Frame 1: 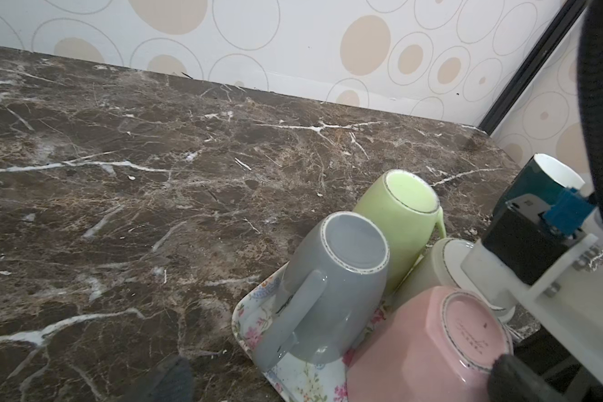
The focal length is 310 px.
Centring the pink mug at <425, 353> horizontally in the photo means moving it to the left.
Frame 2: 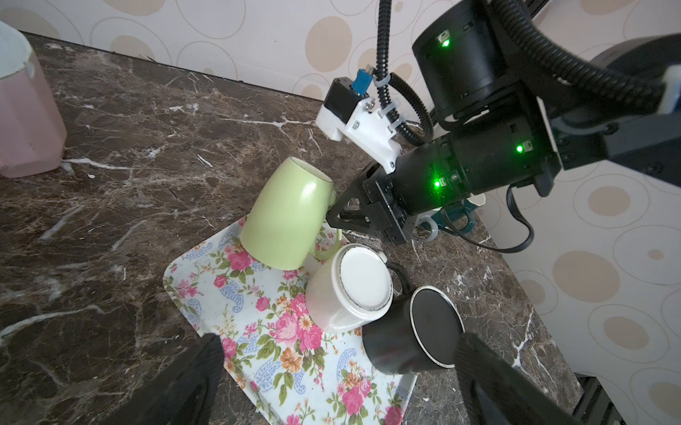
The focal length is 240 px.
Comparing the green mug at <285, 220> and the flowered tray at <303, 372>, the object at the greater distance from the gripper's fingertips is the flowered tray.
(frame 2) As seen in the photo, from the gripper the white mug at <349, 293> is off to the right.
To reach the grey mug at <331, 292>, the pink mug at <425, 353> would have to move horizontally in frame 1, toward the left.
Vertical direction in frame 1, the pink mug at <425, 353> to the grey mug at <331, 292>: up.
